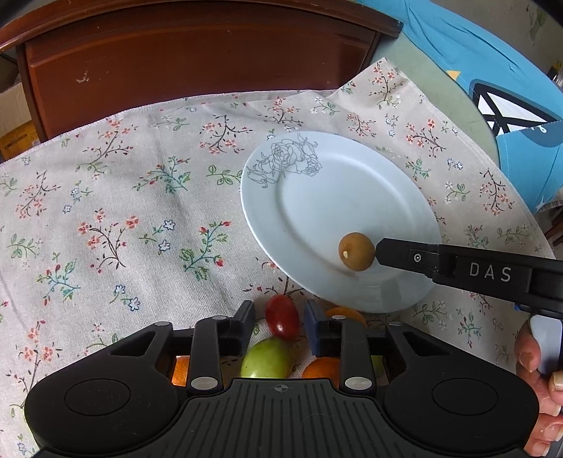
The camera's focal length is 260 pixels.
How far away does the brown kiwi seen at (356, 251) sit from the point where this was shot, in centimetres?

Around 19 cm.

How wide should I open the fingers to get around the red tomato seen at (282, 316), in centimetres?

Around 2 cm.

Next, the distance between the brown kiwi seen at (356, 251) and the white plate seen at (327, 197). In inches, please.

Around 3 in.

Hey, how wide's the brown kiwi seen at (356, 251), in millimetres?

Around 28 mm.

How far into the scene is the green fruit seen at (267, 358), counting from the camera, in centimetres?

Around 13 cm.

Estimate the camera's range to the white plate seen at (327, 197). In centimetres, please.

Around 24 cm.

